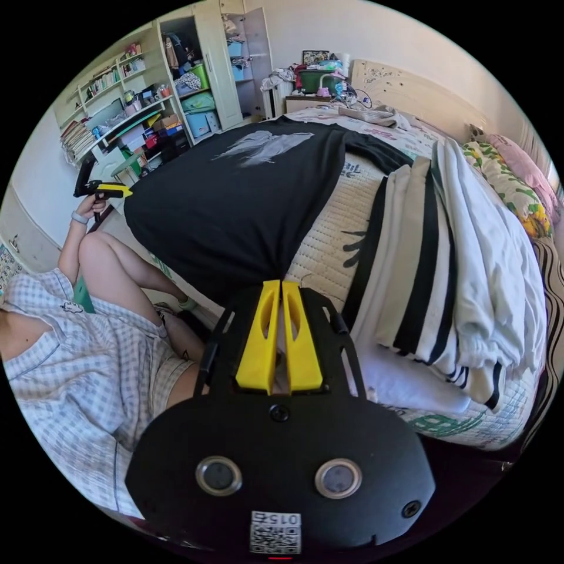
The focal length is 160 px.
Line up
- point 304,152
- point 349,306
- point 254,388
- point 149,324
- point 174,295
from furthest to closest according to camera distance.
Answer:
point 174,295
point 149,324
point 304,152
point 349,306
point 254,388

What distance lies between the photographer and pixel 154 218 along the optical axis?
25.5cm

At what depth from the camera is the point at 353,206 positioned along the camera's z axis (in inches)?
8.08

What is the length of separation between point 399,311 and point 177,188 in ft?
1.329

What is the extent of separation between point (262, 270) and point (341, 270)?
9.1cm

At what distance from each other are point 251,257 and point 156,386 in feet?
1.187

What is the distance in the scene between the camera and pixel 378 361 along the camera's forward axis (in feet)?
0.323

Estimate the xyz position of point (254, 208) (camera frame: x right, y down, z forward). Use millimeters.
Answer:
(-38, -112, 222)

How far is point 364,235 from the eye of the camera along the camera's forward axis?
7.04 inches

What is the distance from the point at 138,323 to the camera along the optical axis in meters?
0.357

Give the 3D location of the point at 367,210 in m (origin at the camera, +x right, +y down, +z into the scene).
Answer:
(0.123, -0.108, 0.200)

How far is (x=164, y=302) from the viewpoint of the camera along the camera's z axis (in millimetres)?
593

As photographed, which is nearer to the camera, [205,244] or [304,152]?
[205,244]

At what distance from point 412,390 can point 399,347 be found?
0.185 feet

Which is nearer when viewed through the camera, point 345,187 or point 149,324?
point 345,187

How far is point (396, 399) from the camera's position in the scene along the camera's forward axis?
8.4cm

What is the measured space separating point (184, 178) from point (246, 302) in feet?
1.206

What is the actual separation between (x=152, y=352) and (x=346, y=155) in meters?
0.648

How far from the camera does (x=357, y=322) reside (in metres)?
0.120

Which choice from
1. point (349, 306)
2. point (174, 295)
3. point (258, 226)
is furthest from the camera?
point (174, 295)

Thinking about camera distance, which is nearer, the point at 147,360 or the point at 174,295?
the point at 147,360

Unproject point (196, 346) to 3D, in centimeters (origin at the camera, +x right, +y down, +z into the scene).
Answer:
(-25.6, 18.2, 44.4)

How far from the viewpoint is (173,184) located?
278 mm
